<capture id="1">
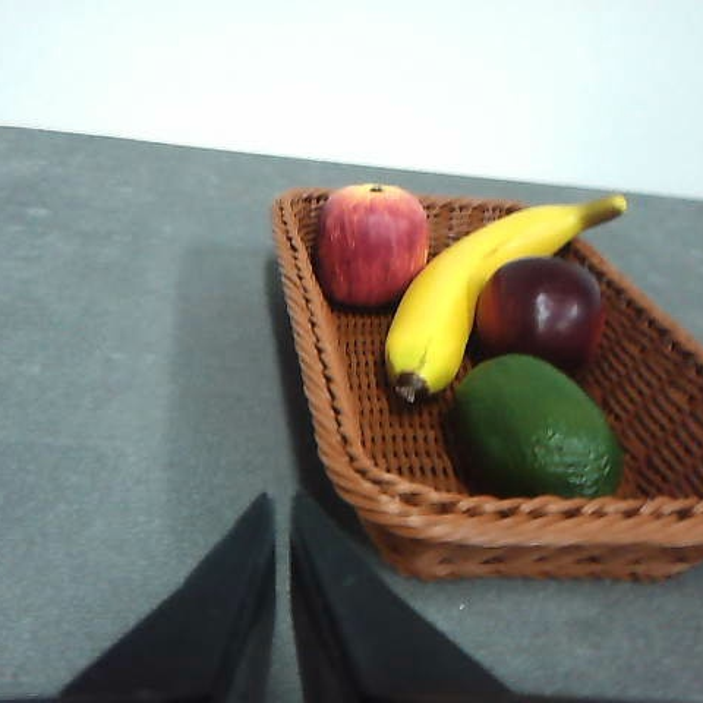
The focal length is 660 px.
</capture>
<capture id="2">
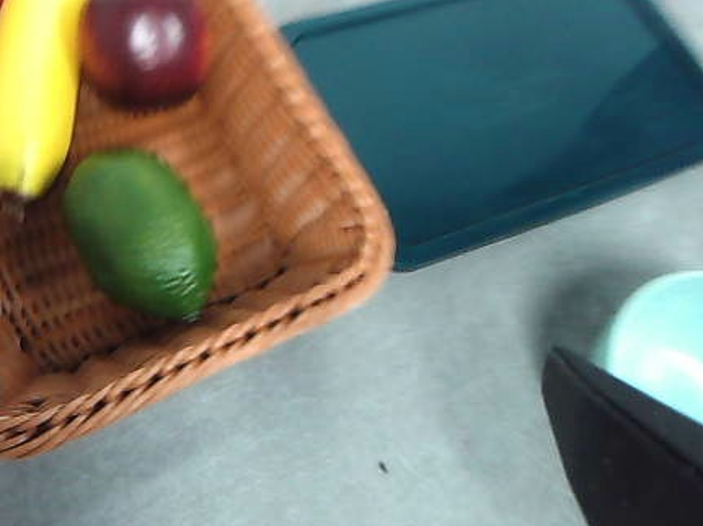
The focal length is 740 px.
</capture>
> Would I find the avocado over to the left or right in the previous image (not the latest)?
Right.
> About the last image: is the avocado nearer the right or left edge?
Left.
